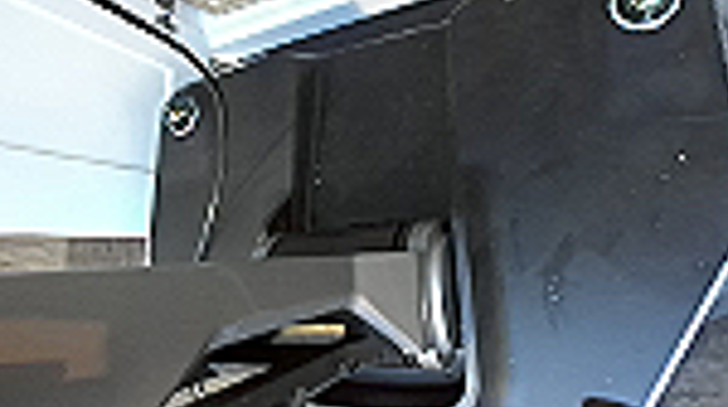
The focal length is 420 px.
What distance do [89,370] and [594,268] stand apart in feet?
1.19

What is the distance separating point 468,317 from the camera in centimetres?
35.7

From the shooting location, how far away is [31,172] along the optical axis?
540 millimetres

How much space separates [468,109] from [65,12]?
562 millimetres

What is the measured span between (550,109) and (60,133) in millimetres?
606

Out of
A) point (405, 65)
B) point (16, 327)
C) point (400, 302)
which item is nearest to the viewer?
point (16, 327)

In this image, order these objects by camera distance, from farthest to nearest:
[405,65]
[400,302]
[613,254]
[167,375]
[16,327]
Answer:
[405,65], [613,254], [400,302], [167,375], [16,327]

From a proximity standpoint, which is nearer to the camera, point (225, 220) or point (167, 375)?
point (167, 375)

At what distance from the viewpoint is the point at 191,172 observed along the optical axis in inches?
22.34

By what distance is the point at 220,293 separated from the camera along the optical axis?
6.08 inches

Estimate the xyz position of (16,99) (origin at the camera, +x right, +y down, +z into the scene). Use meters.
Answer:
(-0.428, -0.129, 0.530)

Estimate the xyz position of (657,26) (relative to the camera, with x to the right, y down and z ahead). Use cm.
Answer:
(26.0, -15.7, 37.1)

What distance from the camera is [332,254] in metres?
0.36

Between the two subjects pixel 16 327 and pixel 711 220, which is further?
pixel 711 220

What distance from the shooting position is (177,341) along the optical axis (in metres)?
0.14

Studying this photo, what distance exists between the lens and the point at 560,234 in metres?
0.37

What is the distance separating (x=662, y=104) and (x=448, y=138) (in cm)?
19.4

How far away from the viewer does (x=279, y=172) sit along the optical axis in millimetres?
509

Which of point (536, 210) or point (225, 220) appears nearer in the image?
point (536, 210)

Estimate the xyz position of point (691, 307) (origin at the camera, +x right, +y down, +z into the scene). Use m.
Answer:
(0.257, 0.082, 0.323)

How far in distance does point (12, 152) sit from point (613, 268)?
2.208 ft

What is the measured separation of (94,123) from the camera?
610mm

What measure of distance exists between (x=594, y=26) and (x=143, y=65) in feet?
2.10
